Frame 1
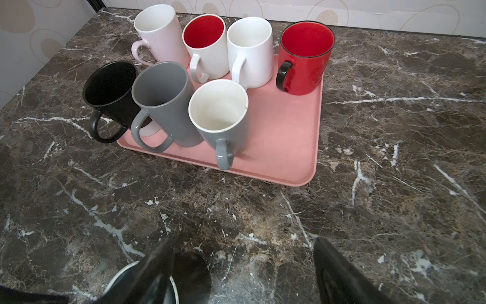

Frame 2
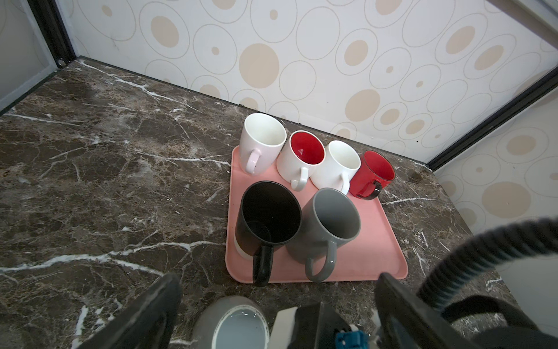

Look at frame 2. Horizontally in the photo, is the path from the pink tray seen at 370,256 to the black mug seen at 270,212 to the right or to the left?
Left.
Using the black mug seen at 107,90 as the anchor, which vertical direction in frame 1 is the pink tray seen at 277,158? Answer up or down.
Down.
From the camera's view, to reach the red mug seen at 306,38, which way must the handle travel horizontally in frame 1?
Right.
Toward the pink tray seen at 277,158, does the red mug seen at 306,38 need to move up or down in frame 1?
Down.
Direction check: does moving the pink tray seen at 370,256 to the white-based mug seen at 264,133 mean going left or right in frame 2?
Left.
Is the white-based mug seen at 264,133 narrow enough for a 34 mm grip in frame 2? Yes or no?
No.
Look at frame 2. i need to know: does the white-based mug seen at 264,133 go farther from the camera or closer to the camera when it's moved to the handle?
Closer.
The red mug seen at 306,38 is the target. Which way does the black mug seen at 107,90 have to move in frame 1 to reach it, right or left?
Right.
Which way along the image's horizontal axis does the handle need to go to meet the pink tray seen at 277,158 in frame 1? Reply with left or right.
Right.
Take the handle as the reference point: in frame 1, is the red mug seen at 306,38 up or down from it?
Up.
